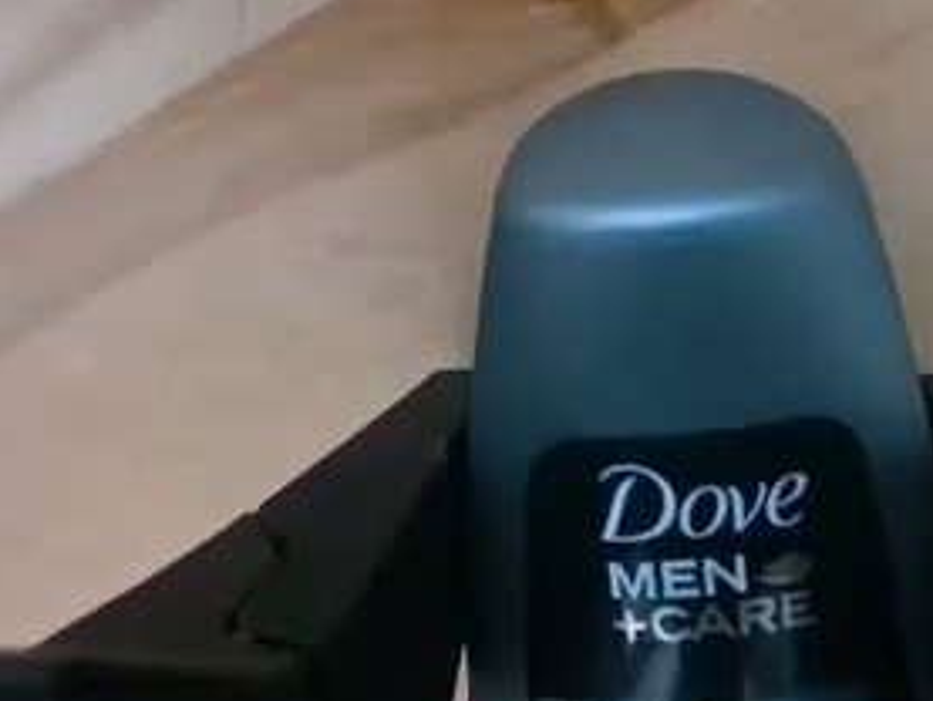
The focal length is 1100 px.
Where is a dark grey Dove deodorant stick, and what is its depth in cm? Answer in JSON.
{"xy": [712, 668], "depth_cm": 7.7}
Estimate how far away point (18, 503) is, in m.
0.127
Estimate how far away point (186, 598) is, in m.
0.061
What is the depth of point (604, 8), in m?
0.089
